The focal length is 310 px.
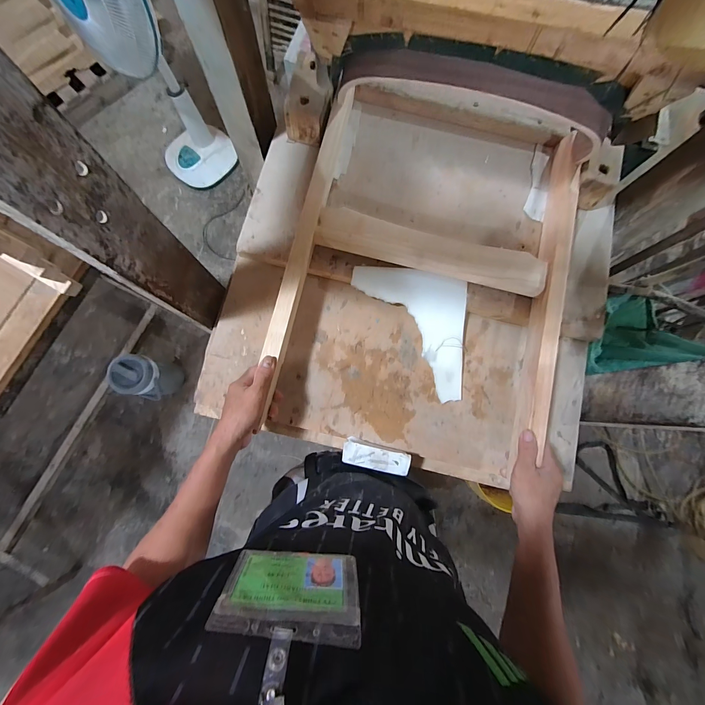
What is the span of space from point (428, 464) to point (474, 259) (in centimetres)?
40.5

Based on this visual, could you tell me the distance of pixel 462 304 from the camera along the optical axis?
23.91 inches

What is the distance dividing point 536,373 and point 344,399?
35.0 centimetres

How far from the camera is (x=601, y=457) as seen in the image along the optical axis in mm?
1450

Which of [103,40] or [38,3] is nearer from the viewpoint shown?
[103,40]

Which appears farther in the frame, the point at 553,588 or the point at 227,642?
the point at 553,588

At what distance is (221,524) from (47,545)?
2.458 ft

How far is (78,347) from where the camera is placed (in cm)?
146.9

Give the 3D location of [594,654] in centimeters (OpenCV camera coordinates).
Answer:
(100.7, 125.7, 128.4)

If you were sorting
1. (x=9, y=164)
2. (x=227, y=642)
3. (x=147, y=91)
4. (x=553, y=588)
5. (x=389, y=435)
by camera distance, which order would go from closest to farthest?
(x=227, y=642) → (x=9, y=164) → (x=553, y=588) → (x=389, y=435) → (x=147, y=91)

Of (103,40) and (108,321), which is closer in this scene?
(103,40)

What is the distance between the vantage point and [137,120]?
1655 millimetres

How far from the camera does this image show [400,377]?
62.1 centimetres

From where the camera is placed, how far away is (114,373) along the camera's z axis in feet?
3.839

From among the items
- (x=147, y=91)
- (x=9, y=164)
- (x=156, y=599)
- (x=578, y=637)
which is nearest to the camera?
(x=156, y=599)

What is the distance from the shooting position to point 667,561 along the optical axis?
1395mm

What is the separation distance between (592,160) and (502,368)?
44.0cm

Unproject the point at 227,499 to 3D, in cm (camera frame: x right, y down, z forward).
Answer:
(-55.3, 65.2, 136.3)

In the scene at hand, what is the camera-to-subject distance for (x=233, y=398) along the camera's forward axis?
1.568 feet

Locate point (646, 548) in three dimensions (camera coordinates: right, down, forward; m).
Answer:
(1.329, 0.888, 1.395)

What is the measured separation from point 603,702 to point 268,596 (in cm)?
194.5

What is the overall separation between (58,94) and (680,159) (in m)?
2.457

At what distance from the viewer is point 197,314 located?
1.959 ft
